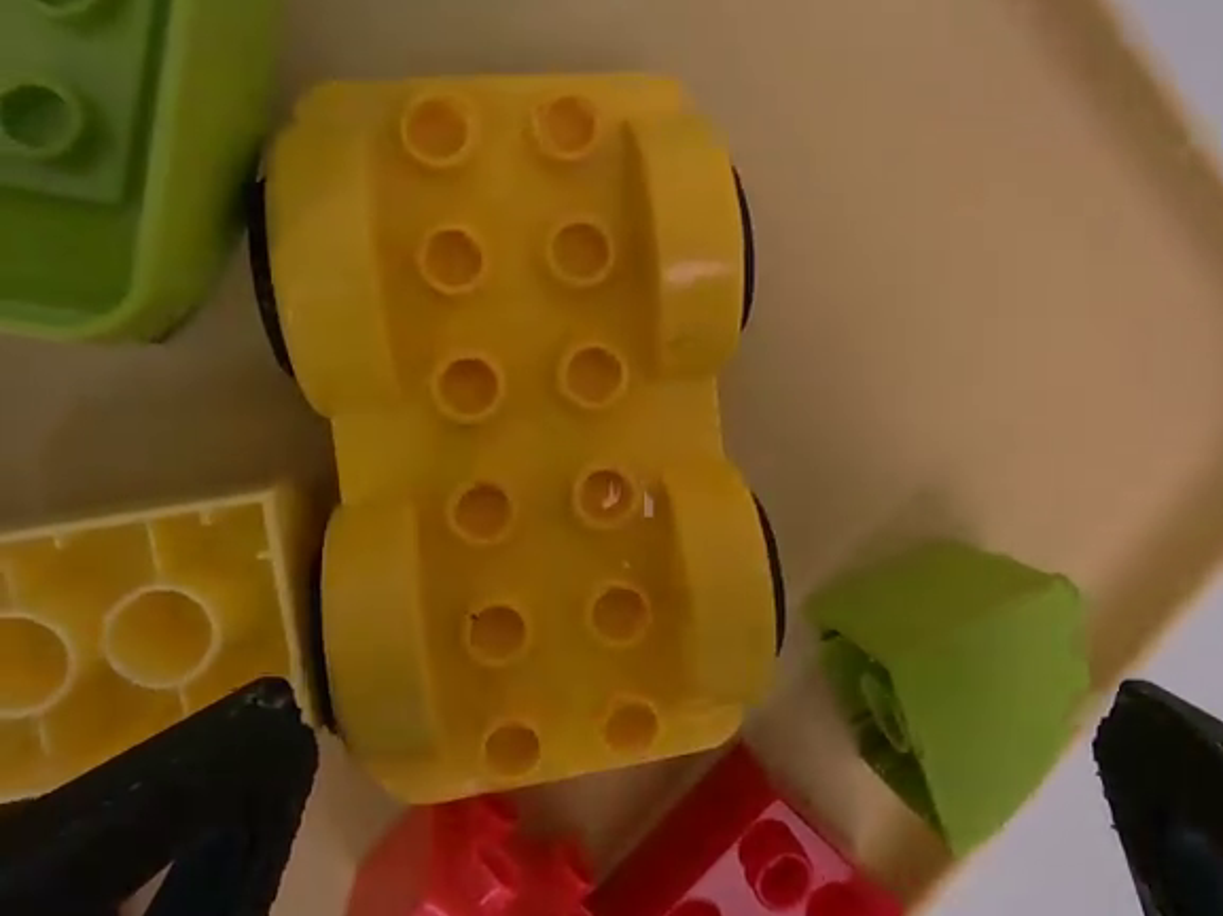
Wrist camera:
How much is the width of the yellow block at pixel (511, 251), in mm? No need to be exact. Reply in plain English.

The yellow block at pixel (511, 251) measures 50 millimetres across.

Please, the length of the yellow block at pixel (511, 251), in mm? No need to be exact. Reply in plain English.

The physical length of the yellow block at pixel (511, 251) comes to roughly 95 millimetres.

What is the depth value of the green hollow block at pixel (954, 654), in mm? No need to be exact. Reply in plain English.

The distance from the camera to the green hollow block at pixel (954, 654) is 117 millimetres.

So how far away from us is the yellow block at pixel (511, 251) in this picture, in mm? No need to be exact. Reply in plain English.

As far as I can tell, the yellow block at pixel (511, 251) is 109 millimetres from the camera.

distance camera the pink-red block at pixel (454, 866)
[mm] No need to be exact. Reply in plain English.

The distance from the camera to the pink-red block at pixel (454, 866) comes out to 110 millimetres.

